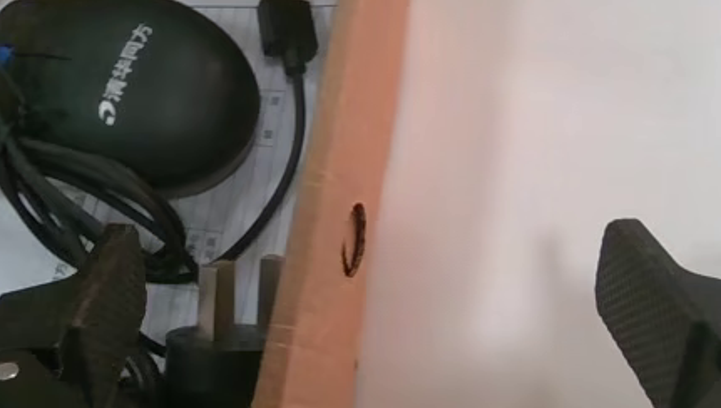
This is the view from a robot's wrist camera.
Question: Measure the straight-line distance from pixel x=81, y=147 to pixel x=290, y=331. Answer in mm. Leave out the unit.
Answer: 87

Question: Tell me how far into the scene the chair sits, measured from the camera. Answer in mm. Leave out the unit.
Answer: not found

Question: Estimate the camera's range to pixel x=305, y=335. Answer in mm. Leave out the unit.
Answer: 156

